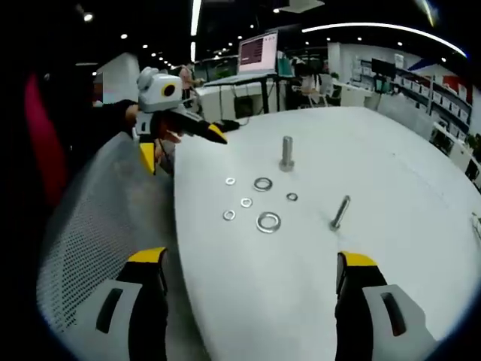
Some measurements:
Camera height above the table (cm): 19.4
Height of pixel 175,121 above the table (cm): 12.7
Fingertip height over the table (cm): 6.6
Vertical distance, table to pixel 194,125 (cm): 11.5
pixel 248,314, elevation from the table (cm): 0.0
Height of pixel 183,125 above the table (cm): 11.8
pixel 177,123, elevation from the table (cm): 12.3
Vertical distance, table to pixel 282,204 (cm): 0.0
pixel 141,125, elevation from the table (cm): 15.0
